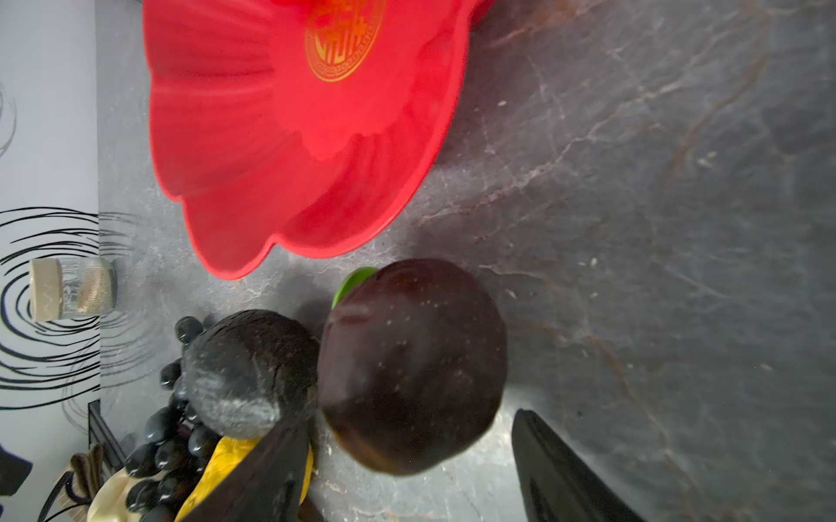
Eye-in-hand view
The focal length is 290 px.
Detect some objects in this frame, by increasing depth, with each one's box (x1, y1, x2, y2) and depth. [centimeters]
1. dark avocado: [183, 310, 319, 440], 13.0 cm
2. red plastic bowl: [144, 0, 493, 279], 17.1 cm
3. dark avocado: [158, 468, 199, 507], 18.9 cm
4. dark avocado: [155, 438, 192, 471], 19.1 cm
5. dark avocado: [188, 425, 220, 460], 19.6 cm
6. dark avocado: [144, 407, 180, 444], 19.7 cm
7. dark avocado: [173, 375, 188, 401], 19.8 cm
8. dark avocado: [175, 423, 192, 442], 20.1 cm
9. dark avocado: [160, 359, 181, 391], 21.4 cm
10. dark avocado: [175, 316, 203, 345], 23.6 cm

